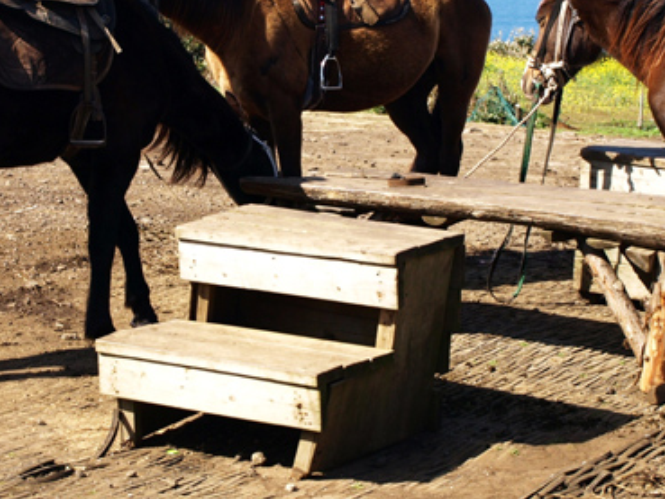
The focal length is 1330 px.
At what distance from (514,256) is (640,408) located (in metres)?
3.48

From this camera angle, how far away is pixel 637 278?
7555mm

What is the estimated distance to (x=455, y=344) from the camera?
750 cm

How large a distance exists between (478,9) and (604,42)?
69.7 inches

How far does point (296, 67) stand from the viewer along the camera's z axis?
8546mm

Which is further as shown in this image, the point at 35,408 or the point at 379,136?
the point at 379,136

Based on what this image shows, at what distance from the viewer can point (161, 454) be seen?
19.0 feet

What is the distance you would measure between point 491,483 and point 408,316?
2.71 feet

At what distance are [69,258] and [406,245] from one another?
12.8ft

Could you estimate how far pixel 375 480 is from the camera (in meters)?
5.56

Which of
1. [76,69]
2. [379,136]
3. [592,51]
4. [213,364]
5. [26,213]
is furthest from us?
[379,136]

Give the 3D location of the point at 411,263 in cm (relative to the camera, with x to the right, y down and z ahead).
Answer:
(35, 6, 587)

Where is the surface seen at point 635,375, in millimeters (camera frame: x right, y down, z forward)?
(1578, 655, 7048)

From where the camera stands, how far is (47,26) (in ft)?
22.4

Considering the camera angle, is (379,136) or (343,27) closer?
(343,27)

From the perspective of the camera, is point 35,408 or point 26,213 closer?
point 35,408

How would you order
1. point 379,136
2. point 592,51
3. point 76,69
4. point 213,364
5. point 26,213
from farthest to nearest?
point 379,136 > point 26,213 > point 592,51 > point 76,69 > point 213,364

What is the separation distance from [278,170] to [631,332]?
2543 mm

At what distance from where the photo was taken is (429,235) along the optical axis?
6.13 meters

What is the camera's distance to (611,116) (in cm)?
1826

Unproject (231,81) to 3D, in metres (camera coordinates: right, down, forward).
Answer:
(-0.65, -1.08, 8.48)

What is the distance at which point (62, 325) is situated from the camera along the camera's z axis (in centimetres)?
777

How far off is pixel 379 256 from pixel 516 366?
1.69 meters
